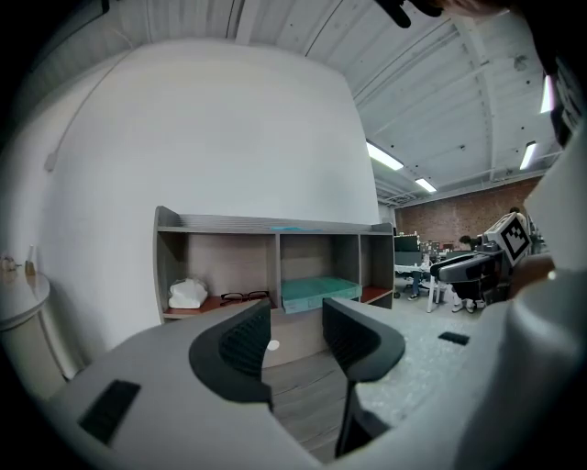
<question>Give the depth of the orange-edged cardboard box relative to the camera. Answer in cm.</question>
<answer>No orange-edged cardboard box in view.</answer>
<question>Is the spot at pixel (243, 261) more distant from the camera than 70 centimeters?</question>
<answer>No.</answer>
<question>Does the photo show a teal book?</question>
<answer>Yes.</answer>
